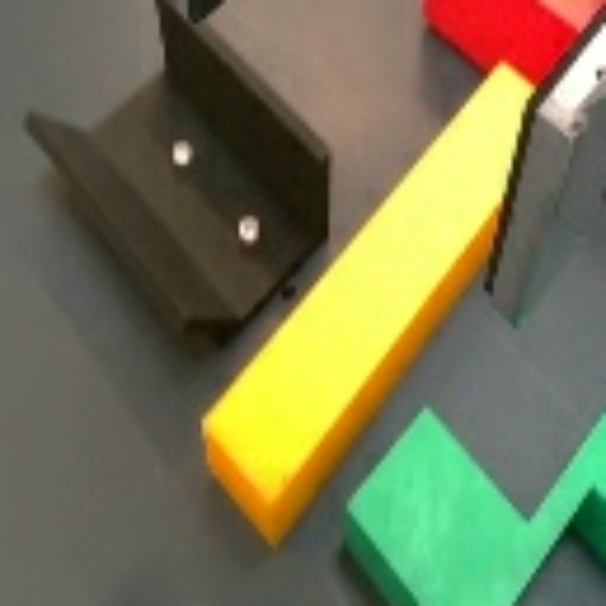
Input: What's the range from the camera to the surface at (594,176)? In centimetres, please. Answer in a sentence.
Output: The camera sees the surface at (594,176) at a depth of 11.3cm.
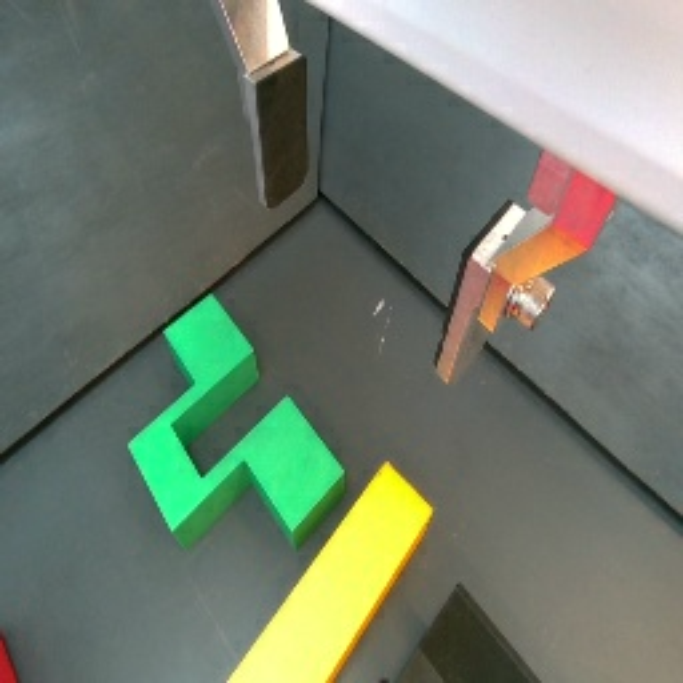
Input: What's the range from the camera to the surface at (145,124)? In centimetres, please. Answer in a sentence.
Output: The camera sees the surface at (145,124) at a depth of 34.0cm.
